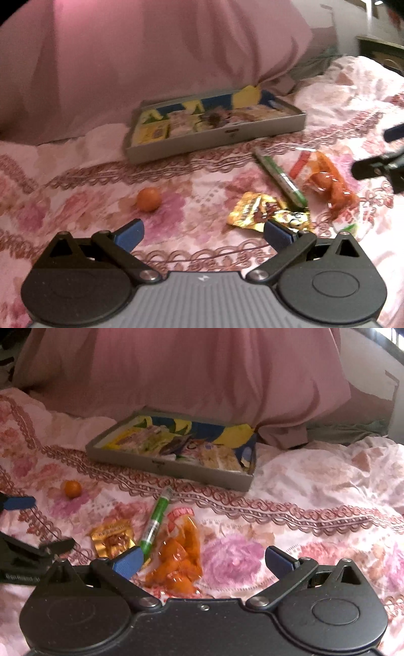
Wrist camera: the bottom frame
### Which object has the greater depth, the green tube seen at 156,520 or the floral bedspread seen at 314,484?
I think the floral bedspread.

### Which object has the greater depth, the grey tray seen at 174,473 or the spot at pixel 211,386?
I think the spot at pixel 211,386.

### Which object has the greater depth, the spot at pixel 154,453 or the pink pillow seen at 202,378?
I think the pink pillow seen at 202,378.

